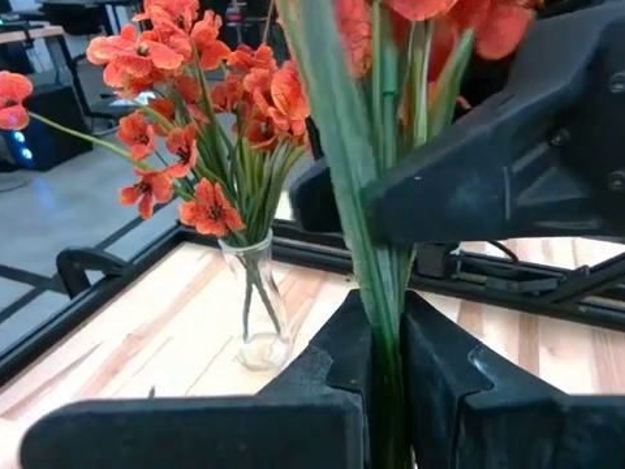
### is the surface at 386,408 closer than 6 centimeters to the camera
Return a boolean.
false

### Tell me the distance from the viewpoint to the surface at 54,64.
361.4 centimeters

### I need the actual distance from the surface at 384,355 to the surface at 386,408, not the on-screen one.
1.1 centimeters

